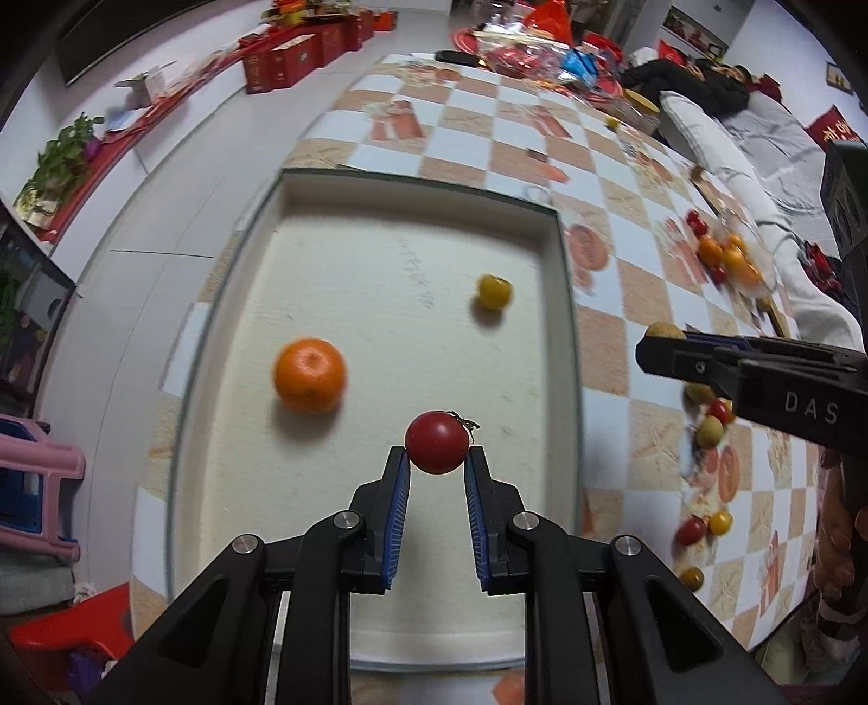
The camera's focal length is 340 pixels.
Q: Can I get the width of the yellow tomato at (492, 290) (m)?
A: It measures about 0.023 metres.
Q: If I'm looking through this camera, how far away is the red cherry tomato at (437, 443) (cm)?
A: 11.1 centimetres, roughly.
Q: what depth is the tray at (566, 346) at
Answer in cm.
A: 19.0 centimetres, roughly.
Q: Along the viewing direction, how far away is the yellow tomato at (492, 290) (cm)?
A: It's about 19.8 centimetres away.
